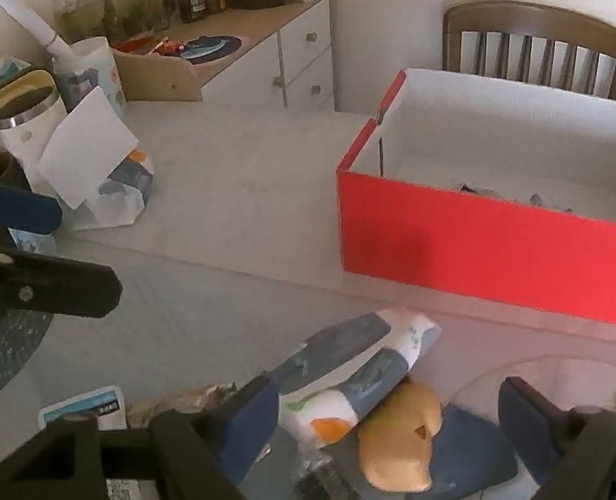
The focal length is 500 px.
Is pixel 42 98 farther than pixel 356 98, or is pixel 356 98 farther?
pixel 356 98

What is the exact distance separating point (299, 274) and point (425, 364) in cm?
13.4

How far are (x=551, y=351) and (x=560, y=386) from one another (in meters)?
0.032

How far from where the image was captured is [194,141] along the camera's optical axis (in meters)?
0.617

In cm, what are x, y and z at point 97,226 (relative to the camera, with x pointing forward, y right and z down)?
(49.9, -22.0, -2.5)

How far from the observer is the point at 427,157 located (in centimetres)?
53.2

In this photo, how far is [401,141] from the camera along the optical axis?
1.685 ft

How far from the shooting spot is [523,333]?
35.3 centimetres

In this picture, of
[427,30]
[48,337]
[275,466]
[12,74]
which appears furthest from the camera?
[427,30]

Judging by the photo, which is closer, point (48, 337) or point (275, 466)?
point (275, 466)

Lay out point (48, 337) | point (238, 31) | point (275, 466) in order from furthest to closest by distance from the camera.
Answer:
point (238, 31) → point (48, 337) → point (275, 466)

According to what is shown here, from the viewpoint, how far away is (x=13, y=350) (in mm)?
395

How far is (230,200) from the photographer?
517 millimetres

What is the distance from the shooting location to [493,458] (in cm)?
28.4

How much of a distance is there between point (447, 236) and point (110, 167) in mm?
345

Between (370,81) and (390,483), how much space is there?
1102 millimetres

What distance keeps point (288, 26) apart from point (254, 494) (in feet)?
2.822

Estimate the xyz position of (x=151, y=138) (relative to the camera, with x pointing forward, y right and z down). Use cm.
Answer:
(63.7, -20.7, -14.4)

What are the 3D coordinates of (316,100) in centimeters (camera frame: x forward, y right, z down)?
(113.7, 1.4, -34.2)

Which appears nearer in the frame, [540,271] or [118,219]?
[540,271]

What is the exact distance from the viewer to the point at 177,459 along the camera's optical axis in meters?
0.075

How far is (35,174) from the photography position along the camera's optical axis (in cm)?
46.3

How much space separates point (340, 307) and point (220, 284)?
10.6cm
